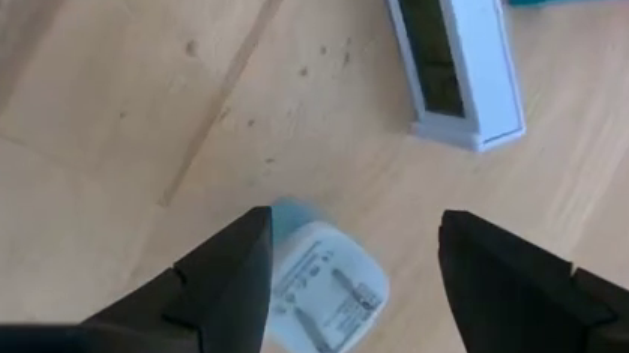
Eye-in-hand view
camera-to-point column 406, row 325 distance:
17 cm
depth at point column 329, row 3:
14 cm
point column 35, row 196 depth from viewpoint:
12 cm
